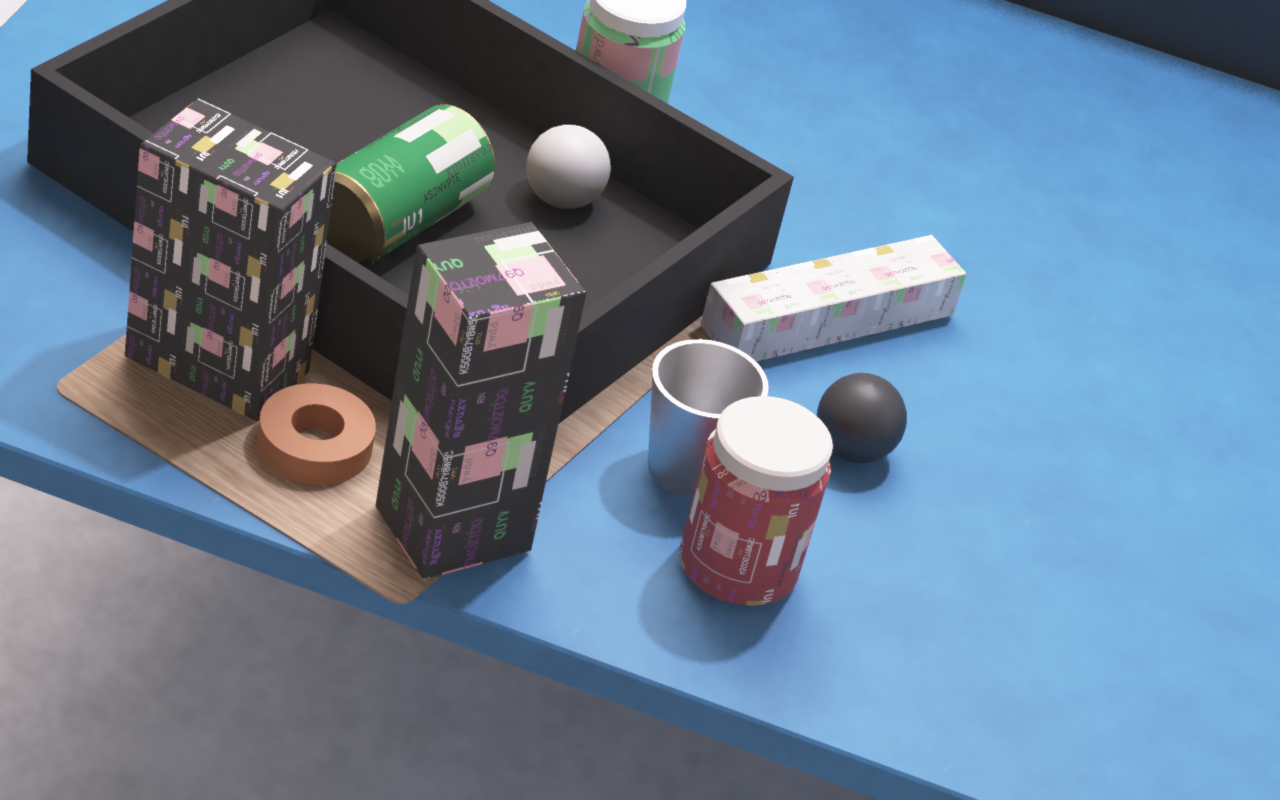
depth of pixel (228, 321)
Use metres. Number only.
1.63
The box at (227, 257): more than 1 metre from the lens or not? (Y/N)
Y
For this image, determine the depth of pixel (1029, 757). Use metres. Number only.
1.57
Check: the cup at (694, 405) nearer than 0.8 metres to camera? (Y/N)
N
